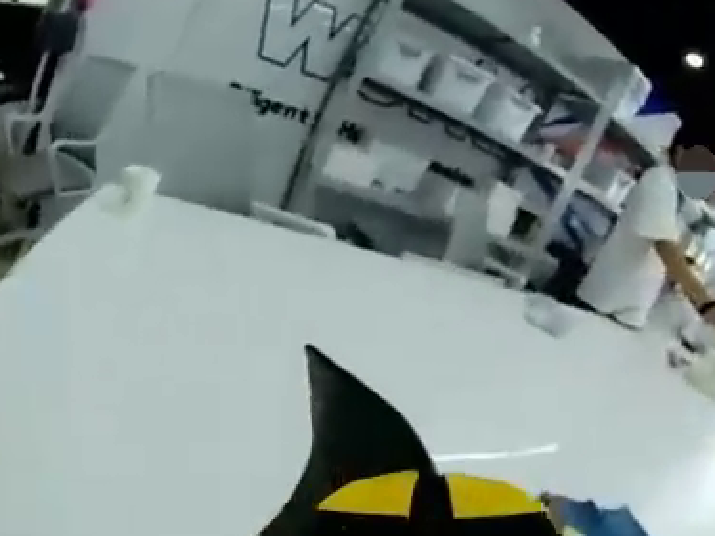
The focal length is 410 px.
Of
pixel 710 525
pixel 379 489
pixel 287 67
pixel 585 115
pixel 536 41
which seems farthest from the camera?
pixel 585 115

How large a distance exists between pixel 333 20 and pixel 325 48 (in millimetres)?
188

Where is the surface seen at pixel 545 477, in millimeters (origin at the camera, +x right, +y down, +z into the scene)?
(215, 253, 400)

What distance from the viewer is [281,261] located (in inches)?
28.55

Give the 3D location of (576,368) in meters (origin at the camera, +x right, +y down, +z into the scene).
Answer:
(0.462, 0.216, 0.757)

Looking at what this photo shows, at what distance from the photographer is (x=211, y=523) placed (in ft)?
0.79

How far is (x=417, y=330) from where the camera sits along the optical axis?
0.67 m

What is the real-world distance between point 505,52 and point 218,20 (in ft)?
5.66

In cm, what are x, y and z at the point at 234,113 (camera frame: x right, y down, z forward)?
(-37.0, -43.7, 107.7)

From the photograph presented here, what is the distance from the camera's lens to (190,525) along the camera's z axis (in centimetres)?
23.3

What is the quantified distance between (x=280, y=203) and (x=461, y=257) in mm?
1182

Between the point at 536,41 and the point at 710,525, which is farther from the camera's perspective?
the point at 536,41

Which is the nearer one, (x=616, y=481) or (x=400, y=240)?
(x=616, y=481)

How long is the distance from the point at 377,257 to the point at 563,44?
2705 millimetres

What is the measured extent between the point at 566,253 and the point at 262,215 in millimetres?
2420

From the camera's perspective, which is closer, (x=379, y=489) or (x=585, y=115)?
(x=379, y=489)

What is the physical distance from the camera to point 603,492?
0.39m

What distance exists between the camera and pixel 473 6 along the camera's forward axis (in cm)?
168.4

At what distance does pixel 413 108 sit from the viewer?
2.47 meters

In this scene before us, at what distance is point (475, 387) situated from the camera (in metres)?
0.56

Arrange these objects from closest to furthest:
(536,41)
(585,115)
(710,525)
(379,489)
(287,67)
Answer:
(379,489) → (710,525) → (536,41) → (287,67) → (585,115)

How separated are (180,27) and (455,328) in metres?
2.18

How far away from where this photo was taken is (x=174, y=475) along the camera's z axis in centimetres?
26.8
